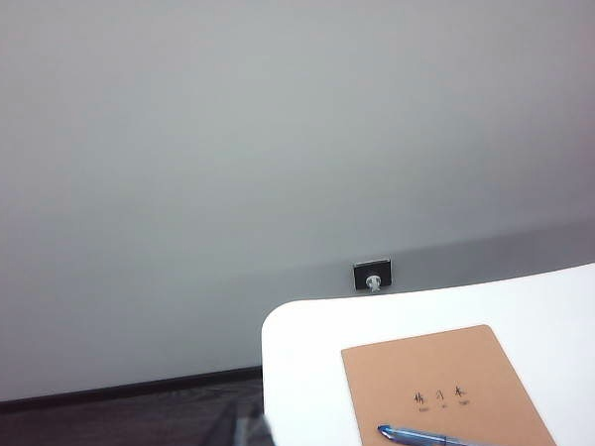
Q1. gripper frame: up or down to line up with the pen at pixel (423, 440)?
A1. down

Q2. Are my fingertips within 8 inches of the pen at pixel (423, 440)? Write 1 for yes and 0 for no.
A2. 0

